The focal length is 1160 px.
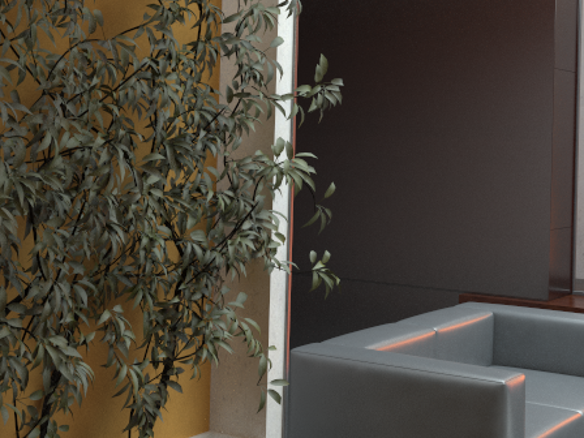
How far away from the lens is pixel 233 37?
151 inches

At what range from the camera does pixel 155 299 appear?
376 cm

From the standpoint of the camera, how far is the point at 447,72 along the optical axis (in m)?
7.33

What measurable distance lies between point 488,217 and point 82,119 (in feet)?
14.6

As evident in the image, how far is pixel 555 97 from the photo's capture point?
7.07 meters

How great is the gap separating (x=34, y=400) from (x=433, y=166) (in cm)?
426

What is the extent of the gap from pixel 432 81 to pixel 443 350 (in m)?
2.30

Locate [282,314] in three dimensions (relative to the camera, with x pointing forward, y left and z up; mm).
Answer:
(4399, 40, -356)

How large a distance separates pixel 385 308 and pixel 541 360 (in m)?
1.67

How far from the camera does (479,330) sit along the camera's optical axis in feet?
19.7

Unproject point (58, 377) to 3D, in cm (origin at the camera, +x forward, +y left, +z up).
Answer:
(364, 74, -50)

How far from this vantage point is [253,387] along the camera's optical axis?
14.3ft

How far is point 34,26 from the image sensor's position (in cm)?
319

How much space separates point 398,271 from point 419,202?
0.47 m

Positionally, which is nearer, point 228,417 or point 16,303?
point 16,303

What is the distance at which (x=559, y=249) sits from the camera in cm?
726

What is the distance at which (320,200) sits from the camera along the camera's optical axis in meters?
7.82

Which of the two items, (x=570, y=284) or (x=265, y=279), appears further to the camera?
(x=570, y=284)

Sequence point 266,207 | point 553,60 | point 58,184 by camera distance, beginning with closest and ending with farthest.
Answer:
1. point 58,184
2. point 266,207
3. point 553,60

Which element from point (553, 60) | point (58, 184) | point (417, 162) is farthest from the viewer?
point (417, 162)

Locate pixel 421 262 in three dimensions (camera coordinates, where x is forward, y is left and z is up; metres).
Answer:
(7.48, -0.81, -0.27)

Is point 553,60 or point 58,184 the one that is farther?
point 553,60

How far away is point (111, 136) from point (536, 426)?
219 cm
